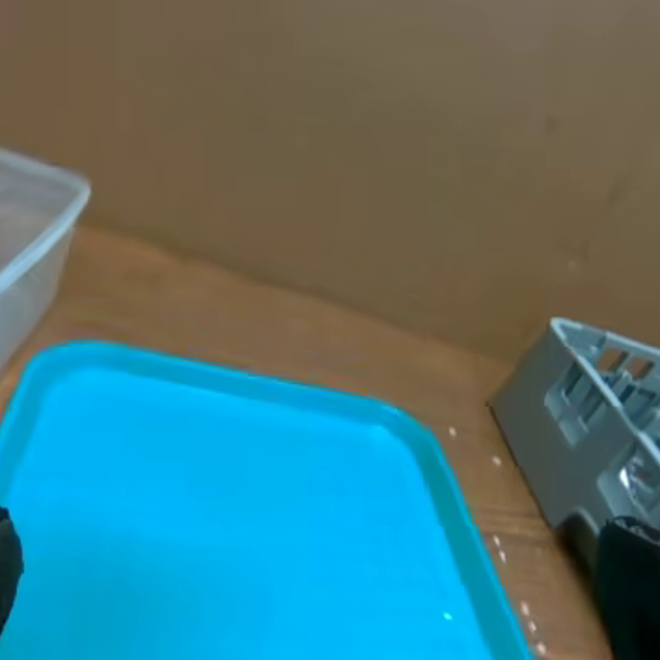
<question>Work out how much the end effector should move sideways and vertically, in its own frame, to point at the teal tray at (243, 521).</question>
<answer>Left by 3.8 centimeters, down by 18.5 centimeters.</answer>
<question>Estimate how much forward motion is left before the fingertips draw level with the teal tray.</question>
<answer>Approximately 19.6 centimeters.</answer>
